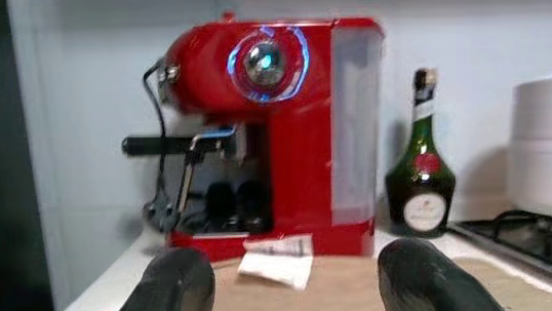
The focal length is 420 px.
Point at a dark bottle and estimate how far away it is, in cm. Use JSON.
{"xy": [421, 181], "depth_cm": 57.0}
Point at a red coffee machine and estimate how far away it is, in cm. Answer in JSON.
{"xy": [282, 91], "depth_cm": 43.5}
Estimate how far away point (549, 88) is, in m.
0.481
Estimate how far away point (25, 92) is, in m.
0.602
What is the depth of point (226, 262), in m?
0.452
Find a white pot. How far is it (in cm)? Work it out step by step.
Position in the image: (547, 173)
Endpoints: (547, 77), (547, 214)
Size in the image = 214 − 77 = 137 px
Physical size ≈ 16.0 cm
Depth = focal length × physical size ÷ size in the image = 420 × 16.0 ÷ 137 = 49.1 cm
